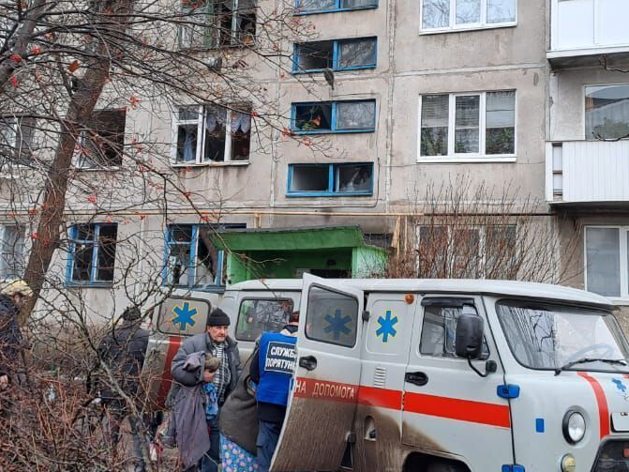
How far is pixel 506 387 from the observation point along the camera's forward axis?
20.7ft

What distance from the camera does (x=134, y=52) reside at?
9070mm

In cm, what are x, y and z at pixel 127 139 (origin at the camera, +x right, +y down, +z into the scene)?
(-256, -133, 1134)

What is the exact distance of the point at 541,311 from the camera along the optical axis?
23.0ft

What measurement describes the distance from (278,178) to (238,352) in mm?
11917

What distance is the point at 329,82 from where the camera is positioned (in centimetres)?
1925

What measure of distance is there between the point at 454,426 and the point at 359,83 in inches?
549

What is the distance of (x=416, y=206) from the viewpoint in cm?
1834

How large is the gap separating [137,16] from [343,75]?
38.3 feet

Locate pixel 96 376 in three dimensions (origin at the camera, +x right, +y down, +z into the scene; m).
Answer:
(-1.71, 1.09, 6.60)

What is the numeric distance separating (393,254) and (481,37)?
6.55 m

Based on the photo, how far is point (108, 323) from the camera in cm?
765

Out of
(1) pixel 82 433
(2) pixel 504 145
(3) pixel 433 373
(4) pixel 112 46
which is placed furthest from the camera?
(2) pixel 504 145

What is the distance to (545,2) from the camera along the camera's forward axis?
59.6ft

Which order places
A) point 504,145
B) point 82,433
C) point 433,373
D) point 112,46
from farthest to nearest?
1. point 504,145
2. point 112,46
3. point 433,373
4. point 82,433

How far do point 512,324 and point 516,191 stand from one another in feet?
36.9

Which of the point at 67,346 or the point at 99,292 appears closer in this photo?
the point at 67,346

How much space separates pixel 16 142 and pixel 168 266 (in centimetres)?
248

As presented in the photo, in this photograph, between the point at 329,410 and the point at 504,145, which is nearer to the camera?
the point at 329,410

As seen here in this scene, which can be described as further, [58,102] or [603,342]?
[58,102]

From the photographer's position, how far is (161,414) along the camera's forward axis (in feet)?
25.8

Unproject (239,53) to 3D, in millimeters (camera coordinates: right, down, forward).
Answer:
(-1060, -2584, 11562)

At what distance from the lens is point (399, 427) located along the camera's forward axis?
7197mm
